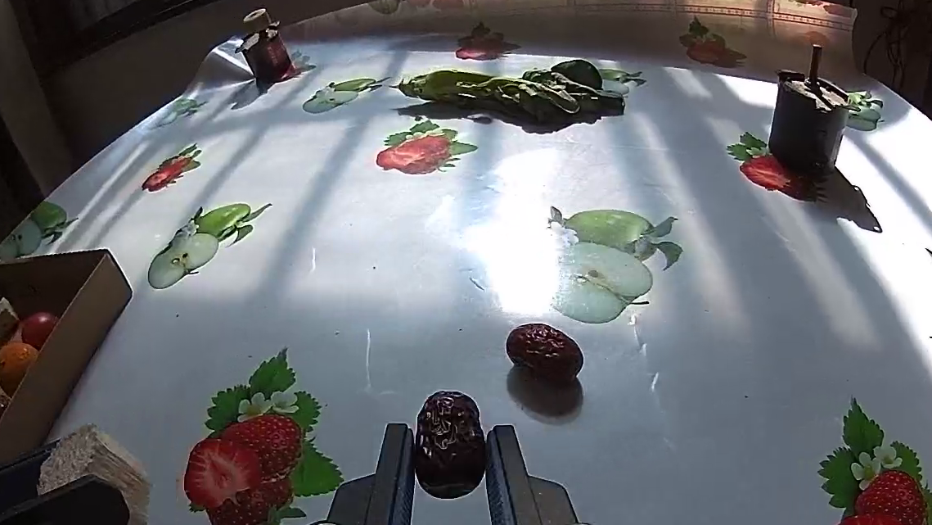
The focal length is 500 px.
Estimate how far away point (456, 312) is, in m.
0.237
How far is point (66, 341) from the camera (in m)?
0.236
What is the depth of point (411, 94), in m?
0.426
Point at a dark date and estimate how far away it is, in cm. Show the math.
Position in the image: (448, 435)
Opposite edges: (450, 391), (450, 497)
Span in pixels = 497 - 391 = 106 px
Physical span ≈ 2.7 cm
Depth = focal length * physical span / span in pixels = 500 * 2.7 / 106 = 12.7 cm
